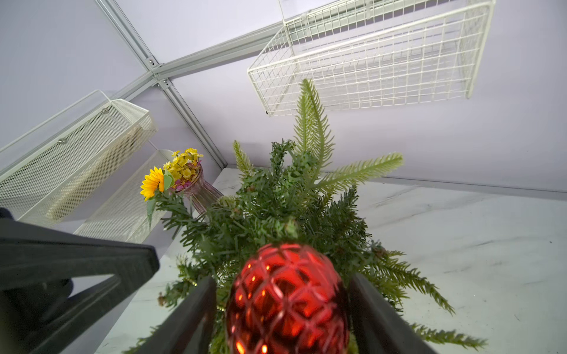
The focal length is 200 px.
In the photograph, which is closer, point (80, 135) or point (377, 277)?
point (377, 277)

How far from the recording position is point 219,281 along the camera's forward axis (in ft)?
0.38

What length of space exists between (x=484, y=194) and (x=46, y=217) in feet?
2.93

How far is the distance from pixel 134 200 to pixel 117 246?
22.83 inches

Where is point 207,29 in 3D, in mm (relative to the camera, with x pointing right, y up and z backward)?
(-170, 317, -465)

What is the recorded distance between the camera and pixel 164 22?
1.641 ft

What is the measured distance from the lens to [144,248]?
11.6 centimetres

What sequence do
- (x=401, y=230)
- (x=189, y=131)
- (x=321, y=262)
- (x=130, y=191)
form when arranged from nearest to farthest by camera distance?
(x=321, y=262)
(x=401, y=230)
(x=130, y=191)
(x=189, y=131)

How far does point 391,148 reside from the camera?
0.50m

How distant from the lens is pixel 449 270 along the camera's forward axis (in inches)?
14.74

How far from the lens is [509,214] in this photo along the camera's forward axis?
39.7 cm

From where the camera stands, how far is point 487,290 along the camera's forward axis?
1.115ft

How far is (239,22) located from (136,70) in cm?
38.8

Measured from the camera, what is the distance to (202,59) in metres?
0.53

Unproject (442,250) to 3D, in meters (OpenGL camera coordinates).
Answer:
(0.328, -0.144, -0.399)

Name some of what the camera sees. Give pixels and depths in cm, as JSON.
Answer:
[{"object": "sunflower vase", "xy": [201, 192], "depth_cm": 53.8}]

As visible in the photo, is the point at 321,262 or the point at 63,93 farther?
the point at 63,93

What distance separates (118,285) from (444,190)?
0.60 metres
